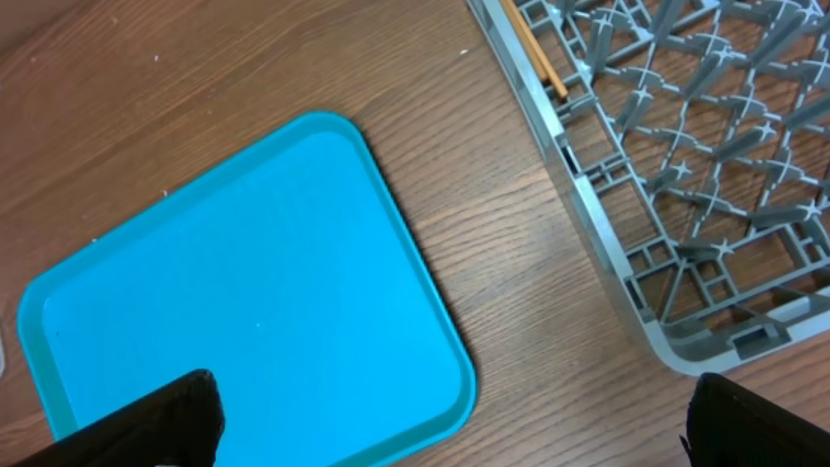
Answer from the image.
<question>Tell me the gap between the fingertips and the grey dish rack near (750, 198).
(A) 0.354 meters
(B) 0.748 meters
(C) 0.080 meters
(D) 0.168 meters</question>
<answer>(A)</answer>
<question>How far does the teal tray near (261, 283) sit from the gripper fingertips?
(A) 0.401 meters
(B) 0.702 meters
(C) 0.229 meters</question>
<answer>(A)</answer>
